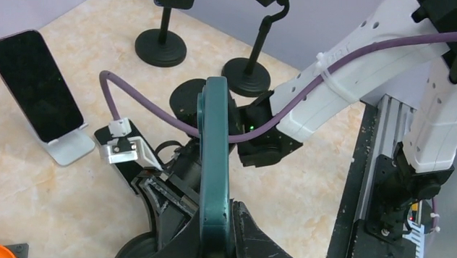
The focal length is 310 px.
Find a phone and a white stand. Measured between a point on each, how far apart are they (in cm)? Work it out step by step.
Phone: pixel (18, 53), depth ≈ 40.5 cm
White stand: pixel (71, 146), depth ≈ 51.4 cm
Offset in the image plane ≈ 11.6 cm
Depth offset = 51.4 - 40.5 = 10.9 cm
Total distance = √(offset in the image plane² + depth offset²) = √(11.6² + 10.9²) = 15.9 cm
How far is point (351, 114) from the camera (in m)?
0.733
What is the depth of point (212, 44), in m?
0.751
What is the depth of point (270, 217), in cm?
53.9
